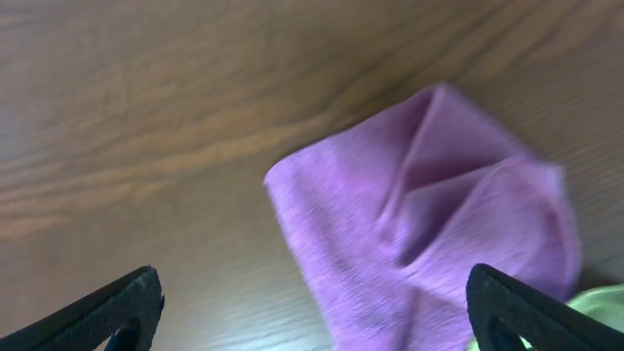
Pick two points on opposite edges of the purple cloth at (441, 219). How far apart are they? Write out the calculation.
Real size ~ 20.6 cm
Edge pixels: (308, 284), (555, 164)
Size in the image = sqrt((555 - 308)**2 + (284 - 164)**2) = 275 px
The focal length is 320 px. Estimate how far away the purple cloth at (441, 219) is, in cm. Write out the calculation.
Distance from the camera = focal length * real size / size in the image = 320 * 20.6 / 275 = 24.0 cm
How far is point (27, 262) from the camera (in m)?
0.276
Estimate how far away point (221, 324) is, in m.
0.247
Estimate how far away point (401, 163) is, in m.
0.247
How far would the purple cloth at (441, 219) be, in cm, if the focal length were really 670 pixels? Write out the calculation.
Distance from the camera = focal length * real size / size in the image = 670 * 20.6 / 275 = 50.2 cm
